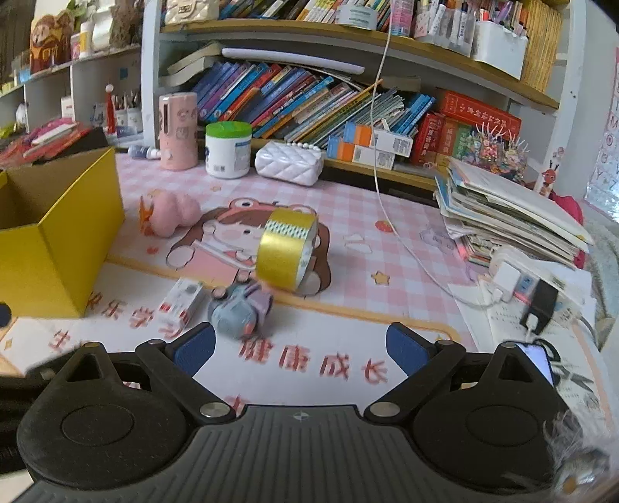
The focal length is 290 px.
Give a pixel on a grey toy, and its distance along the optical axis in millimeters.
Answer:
(236, 309), 244 millimeters

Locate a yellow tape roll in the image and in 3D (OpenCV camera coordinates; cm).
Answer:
[286, 249], at (-1.2, -0.7, 27.2)

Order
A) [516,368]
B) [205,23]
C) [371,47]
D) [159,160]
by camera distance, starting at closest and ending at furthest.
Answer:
[516,368] → [205,23] → [371,47] → [159,160]

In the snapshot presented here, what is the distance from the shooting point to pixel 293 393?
225 mm

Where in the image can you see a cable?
[387, 218]

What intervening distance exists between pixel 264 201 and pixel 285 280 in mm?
240

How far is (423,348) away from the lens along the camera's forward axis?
95 mm

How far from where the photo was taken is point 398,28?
418 mm

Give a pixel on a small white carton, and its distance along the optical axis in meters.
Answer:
(180, 303), 0.267 meters

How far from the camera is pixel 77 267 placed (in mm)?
242

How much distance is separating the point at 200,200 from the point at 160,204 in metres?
0.115

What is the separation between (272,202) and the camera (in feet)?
1.591

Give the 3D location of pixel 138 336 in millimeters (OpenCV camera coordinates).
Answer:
(-158, 77, 244)

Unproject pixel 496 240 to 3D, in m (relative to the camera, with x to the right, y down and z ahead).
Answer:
(0.320, -0.028, 0.390)

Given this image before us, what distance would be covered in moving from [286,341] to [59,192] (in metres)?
0.422

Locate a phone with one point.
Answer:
[538, 361]

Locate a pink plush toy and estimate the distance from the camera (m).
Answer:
(170,210), 0.361 m

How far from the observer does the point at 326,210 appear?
487mm

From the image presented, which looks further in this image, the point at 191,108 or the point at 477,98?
the point at 477,98

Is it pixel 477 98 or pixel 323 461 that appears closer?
pixel 323 461

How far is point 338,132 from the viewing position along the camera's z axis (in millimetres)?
605

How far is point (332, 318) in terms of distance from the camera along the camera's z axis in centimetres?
29.9

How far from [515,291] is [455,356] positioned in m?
0.372
